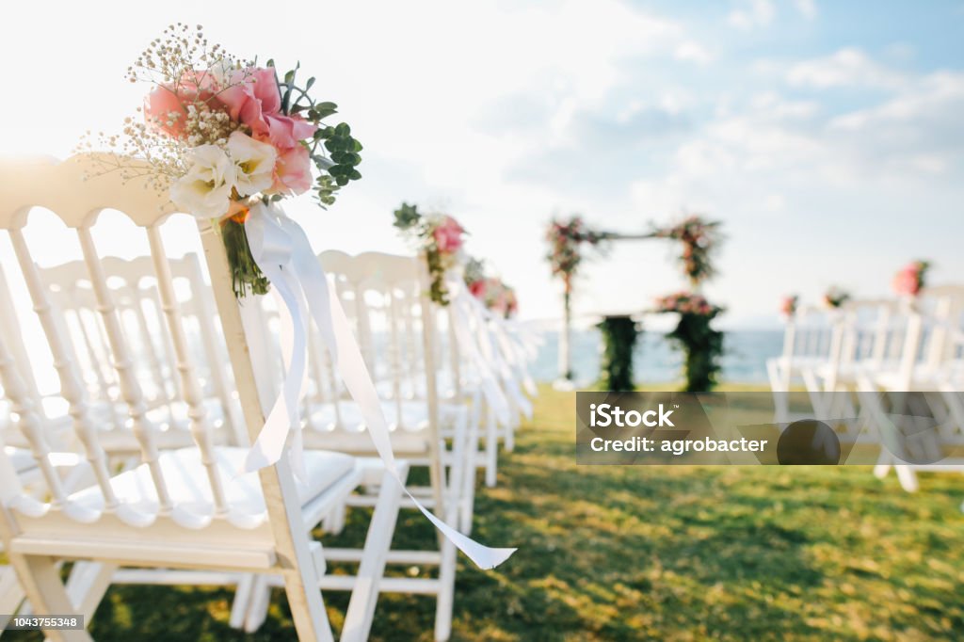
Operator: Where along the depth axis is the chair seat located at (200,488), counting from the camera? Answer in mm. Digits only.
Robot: 807
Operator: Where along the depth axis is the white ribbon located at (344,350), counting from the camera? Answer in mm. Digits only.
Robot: 692
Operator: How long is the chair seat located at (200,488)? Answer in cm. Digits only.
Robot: 43.0
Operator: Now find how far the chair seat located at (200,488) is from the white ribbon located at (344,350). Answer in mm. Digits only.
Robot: 336
